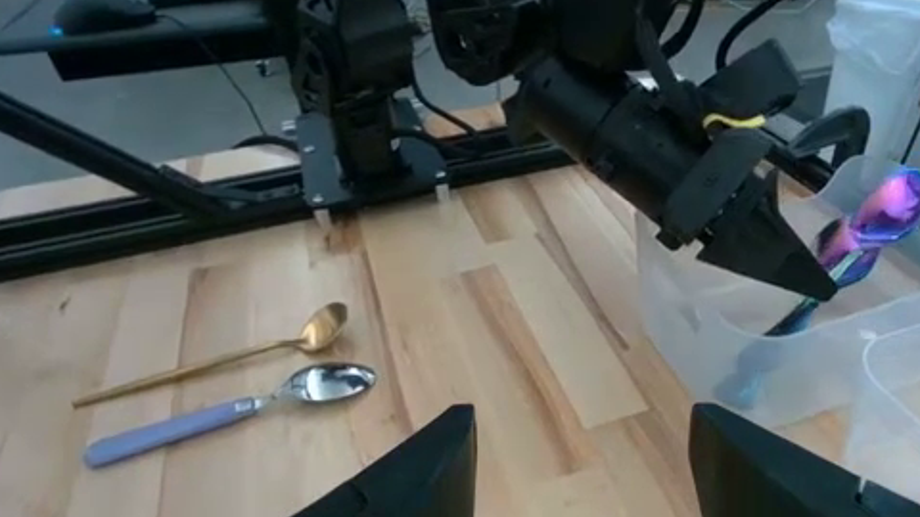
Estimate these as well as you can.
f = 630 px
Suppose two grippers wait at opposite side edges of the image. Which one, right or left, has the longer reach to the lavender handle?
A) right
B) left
A)
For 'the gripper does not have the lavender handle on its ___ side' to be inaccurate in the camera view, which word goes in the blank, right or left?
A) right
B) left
B)
